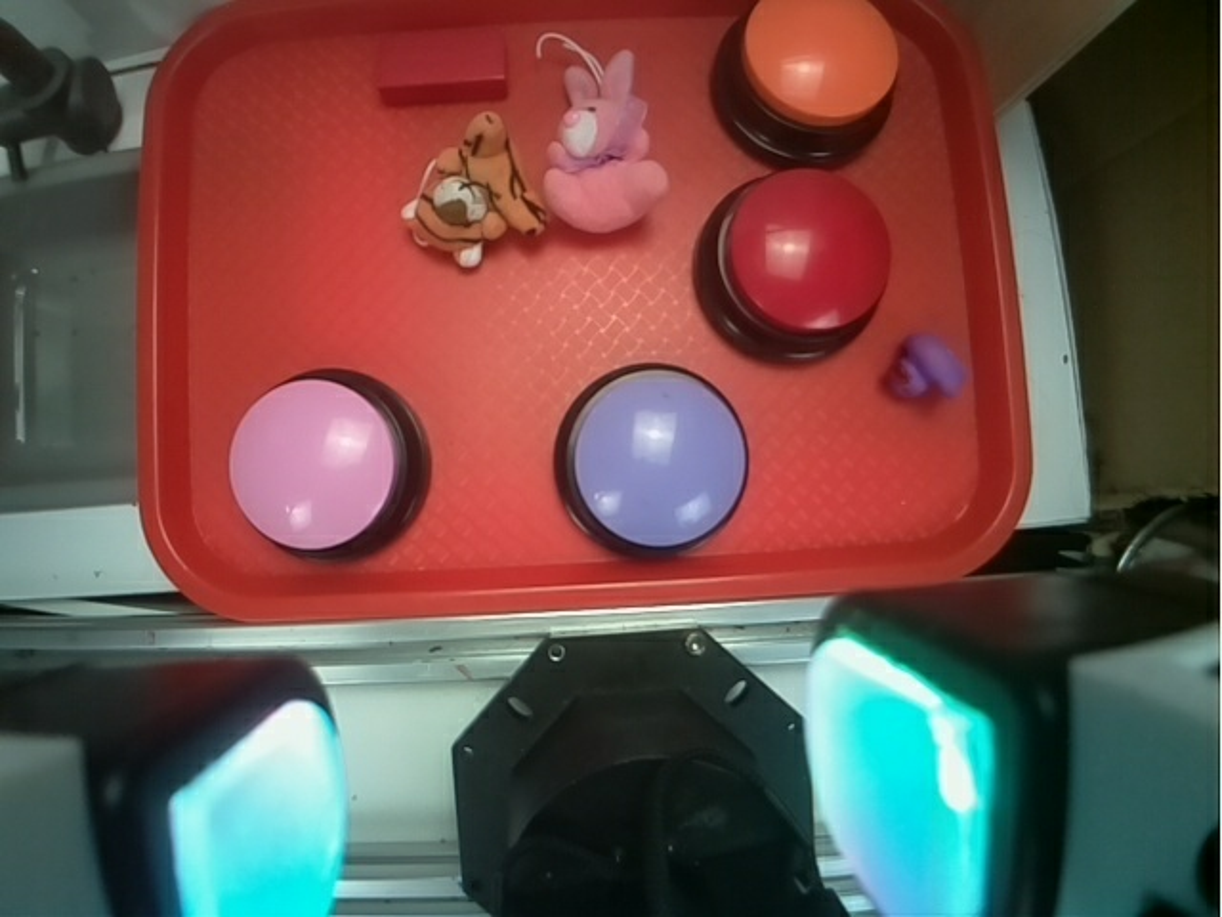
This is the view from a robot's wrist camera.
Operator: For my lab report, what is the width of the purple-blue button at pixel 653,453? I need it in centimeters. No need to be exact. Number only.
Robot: 8
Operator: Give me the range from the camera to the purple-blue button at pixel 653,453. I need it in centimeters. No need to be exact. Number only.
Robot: 25
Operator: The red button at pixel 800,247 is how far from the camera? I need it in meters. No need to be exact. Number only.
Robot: 0.26
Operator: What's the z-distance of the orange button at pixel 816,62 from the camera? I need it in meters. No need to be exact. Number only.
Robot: 0.27
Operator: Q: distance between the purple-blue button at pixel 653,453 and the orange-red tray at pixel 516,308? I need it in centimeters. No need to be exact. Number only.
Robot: 10
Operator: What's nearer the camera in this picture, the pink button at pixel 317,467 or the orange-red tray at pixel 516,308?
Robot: pink button
